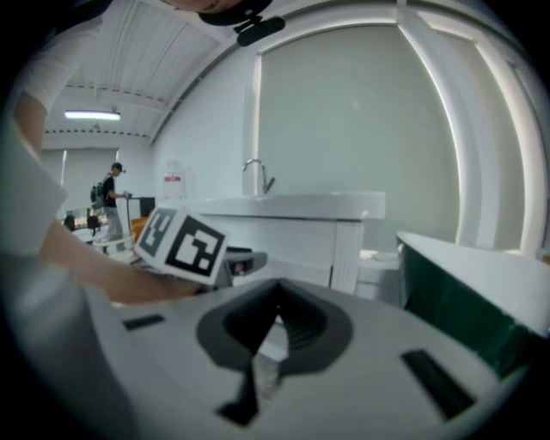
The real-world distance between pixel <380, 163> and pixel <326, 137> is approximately 39.0 cm.
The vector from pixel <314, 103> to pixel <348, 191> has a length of 70.3 cm.
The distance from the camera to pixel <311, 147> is 83.4 cm.
